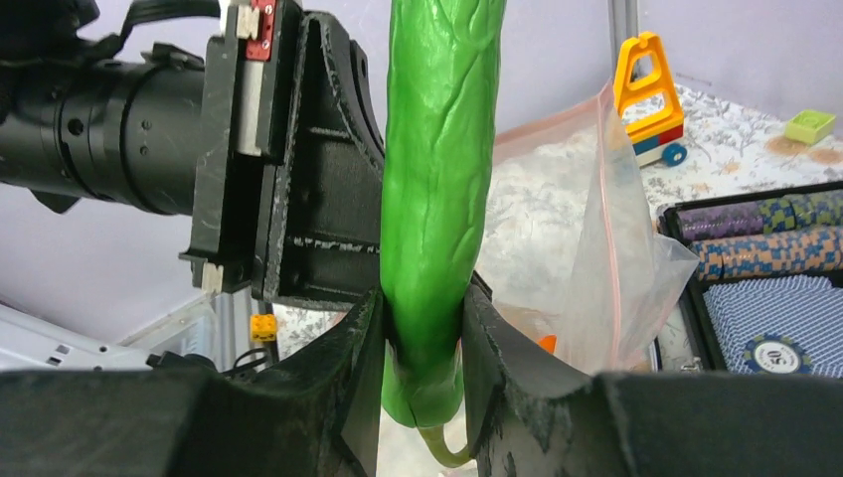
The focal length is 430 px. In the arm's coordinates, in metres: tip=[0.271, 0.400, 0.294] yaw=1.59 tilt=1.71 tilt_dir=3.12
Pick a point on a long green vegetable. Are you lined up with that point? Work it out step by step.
Long green vegetable: pixel (443, 30)
Where the gripper would land, going straight down: (423, 296)
Gap right in the image ≈ 0.033 m
Gap up in the image ≈ 0.006 m
Image right, in the arm's axes = (cos(yaw), sin(yaw)) = (cos(1.59), sin(1.59)) = (-0.019, 1.000)
Image up, in the arm's axes = (-sin(yaw), cos(yaw)) = (-1.000, -0.019)
Move = gap right × image right + gap up × image up = 0.033 × (-0.019, 1.000) + 0.006 × (-1.000, -0.019) = (-0.007, 0.033) m
Goal = tip + move = (0.271, 0.400) + (-0.007, 0.033) = (0.264, 0.433) m
Distance to move = √((-0.007)² + 0.033²) = 0.034 m
Lined up (within 0.02 m)? 0.034 ≥ 0.02, so no
